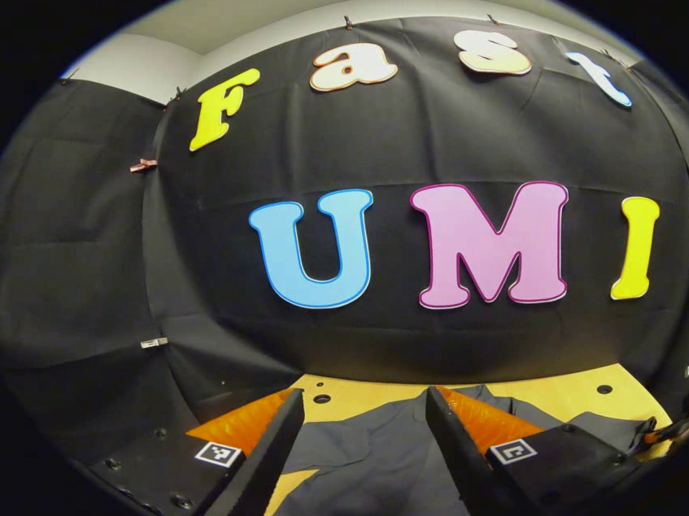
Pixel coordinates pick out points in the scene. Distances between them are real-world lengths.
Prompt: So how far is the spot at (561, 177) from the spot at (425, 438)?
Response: around 0.718 m

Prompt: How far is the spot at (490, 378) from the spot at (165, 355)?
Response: around 1.067 m

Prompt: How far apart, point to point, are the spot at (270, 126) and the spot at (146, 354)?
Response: around 0.896 m

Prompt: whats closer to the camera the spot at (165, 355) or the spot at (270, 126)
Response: the spot at (270, 126)

